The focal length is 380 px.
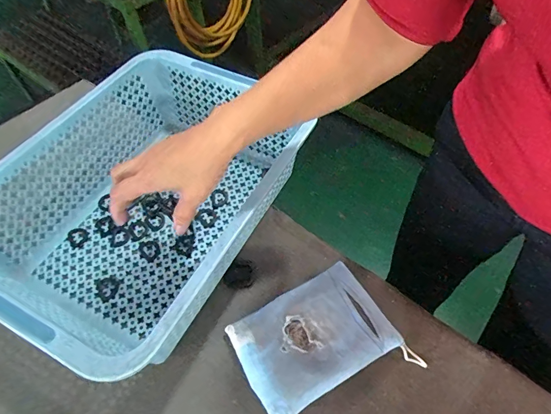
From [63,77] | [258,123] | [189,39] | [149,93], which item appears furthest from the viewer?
[189,39]

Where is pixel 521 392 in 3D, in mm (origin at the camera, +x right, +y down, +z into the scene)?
(266, 200, 390)

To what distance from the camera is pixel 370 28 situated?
33.9 centimetres

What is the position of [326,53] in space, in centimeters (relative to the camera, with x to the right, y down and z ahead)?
(4.7, -14.0, 33.8)

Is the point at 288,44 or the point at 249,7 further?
the point at 288,44

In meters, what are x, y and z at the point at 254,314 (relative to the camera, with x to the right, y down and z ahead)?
(-0.023, 0.123, 0.434)

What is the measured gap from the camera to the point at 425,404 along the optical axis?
0.394 meters

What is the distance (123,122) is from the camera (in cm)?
57.4

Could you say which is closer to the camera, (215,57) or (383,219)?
(383,219)

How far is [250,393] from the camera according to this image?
1.329ft

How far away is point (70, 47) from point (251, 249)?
1.033 m

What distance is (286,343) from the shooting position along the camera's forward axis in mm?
402

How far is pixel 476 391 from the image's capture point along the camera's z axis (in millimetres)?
398

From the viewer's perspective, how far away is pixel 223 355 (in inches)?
16.98

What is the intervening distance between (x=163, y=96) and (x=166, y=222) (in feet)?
0.717

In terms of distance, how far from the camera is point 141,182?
35.2 cm

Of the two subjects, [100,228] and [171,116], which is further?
[171,116]

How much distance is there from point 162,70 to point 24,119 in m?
0.289

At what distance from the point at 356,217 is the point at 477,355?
27.5cm

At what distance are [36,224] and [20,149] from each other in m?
0.096

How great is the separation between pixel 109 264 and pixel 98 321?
0.253 ft

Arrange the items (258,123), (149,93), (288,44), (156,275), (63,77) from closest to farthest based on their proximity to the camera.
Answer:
(258,123)
(156,275)
(149,93)
(63,77)
(288,44)

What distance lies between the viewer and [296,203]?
1.961 ft
